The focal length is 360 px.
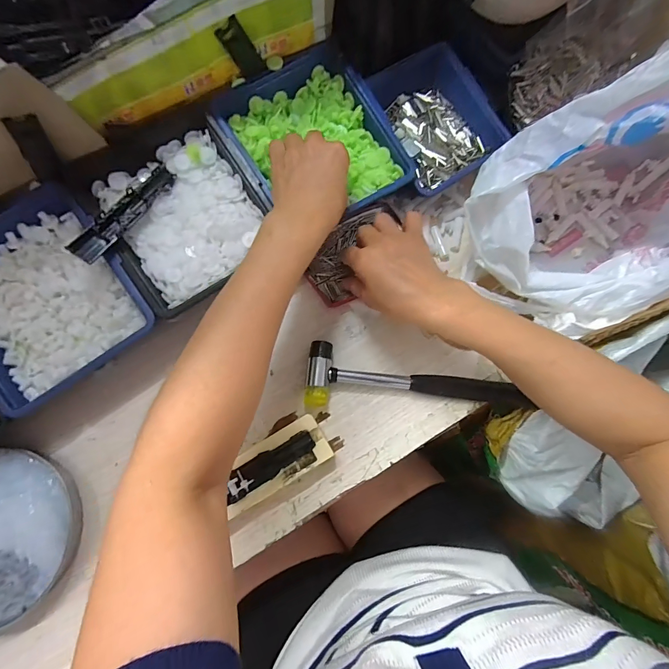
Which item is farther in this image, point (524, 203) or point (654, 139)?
point (654, 139)

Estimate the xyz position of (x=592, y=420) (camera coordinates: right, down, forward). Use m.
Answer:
(0.192, 0.064, 0.265)

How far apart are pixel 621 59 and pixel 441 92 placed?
0.580 ft

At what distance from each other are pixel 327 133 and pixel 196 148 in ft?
0.435

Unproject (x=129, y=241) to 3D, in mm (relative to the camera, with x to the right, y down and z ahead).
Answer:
(-194, -88, 337)

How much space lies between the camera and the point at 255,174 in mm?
343

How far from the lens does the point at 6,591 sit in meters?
0.316

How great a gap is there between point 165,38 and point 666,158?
0.496 m

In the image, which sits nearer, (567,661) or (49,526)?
(567,661)

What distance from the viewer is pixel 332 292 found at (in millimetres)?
383

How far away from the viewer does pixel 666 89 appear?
26.5 centimetres

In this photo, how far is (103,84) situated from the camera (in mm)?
296

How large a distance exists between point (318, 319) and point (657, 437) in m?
0.286

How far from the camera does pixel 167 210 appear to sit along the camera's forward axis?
0.344m

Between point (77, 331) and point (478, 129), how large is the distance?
1.524 ft

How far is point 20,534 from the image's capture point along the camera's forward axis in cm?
30.9

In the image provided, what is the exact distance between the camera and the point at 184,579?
16.4 cm

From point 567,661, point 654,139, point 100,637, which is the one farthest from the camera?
point 654,139

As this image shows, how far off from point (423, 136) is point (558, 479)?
0.394m

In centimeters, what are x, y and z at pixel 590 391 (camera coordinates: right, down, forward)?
(18.5, 4.2, 25.8)

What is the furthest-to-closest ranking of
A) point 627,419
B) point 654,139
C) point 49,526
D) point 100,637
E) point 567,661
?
point 654,139 → point 49,526 → point 627,419 → point 567,661 → point 100,637

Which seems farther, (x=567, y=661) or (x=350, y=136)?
(x=350, y=136)

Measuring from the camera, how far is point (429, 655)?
0.222m
